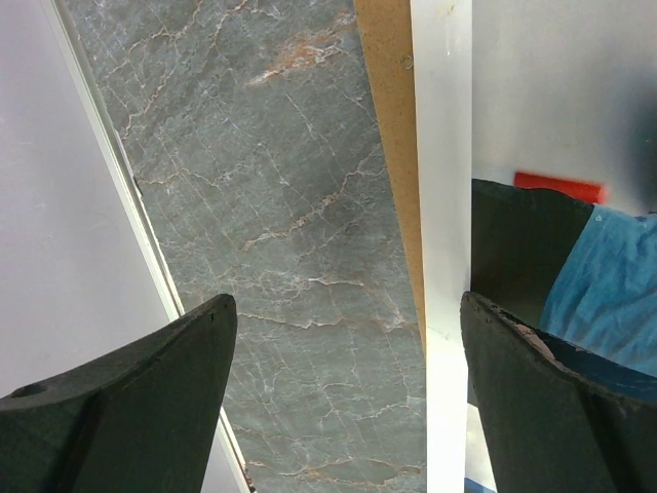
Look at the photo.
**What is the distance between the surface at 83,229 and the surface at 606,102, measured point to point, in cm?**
28.2 cm.

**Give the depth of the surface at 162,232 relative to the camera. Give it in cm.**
22.0 cm.

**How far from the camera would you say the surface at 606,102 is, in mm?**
107 mm.

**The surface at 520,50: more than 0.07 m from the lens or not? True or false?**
True.

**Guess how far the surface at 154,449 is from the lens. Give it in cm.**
8.9 cm.

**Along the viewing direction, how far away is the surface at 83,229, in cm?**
28.2 cm.

